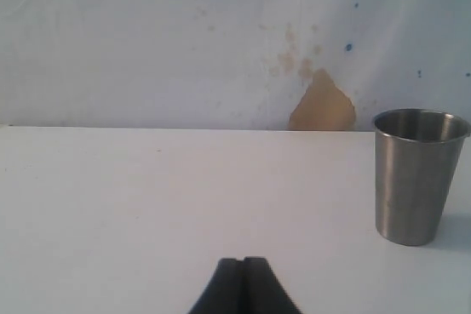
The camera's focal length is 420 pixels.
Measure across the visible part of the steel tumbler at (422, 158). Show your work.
Real span ≈ 14.4 cm
Edge pixels: (422, 109), (422, 245)
Apparent span = 245 - 109 = 136 px
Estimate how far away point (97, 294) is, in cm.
38.4
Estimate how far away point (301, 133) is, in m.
0.724
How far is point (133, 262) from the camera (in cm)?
42.3
